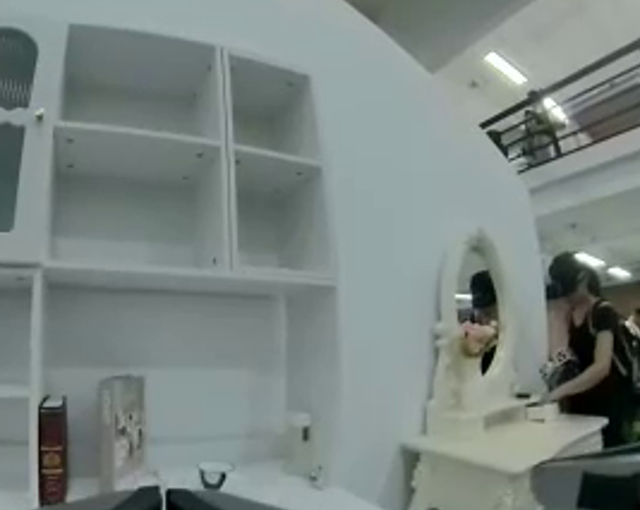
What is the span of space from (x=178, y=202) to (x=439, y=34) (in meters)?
5.868

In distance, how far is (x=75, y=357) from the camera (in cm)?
73.8

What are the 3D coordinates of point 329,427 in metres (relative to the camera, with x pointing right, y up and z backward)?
(0.046, -0.432, -0.897)

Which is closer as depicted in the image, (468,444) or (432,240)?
(468,444)

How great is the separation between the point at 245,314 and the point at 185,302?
189 millimetres

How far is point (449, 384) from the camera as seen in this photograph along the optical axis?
1508 mm

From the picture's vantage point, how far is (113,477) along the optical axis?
1.915 feet

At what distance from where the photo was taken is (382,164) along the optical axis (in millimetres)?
1575

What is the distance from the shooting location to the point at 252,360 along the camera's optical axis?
3.417 ft

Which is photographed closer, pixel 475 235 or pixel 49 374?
pixel 49 374

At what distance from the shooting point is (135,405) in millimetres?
731

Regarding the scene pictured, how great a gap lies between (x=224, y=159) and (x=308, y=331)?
0.516 meters

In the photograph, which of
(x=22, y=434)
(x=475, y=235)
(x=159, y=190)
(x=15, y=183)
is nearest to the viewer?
(x=15, y=183)

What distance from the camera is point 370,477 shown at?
4.070ft

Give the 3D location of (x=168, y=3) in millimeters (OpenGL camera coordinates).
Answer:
(-466, 960, -1164)

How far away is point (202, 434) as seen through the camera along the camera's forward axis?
2.949 feet

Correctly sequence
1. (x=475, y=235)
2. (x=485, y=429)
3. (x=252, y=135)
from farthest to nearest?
1. (x=475, y=235)
2. (x=485, y=429)
3. (x=252, y=135)

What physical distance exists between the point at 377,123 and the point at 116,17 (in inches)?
43.37

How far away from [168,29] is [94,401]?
4.122 feet

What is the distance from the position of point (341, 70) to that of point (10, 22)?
1282mm

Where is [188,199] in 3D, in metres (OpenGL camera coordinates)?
(-0.372, 0.171, -1.021)

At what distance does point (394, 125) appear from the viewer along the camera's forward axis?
1.702m

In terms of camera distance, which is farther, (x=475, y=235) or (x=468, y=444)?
(x=475, y=235)
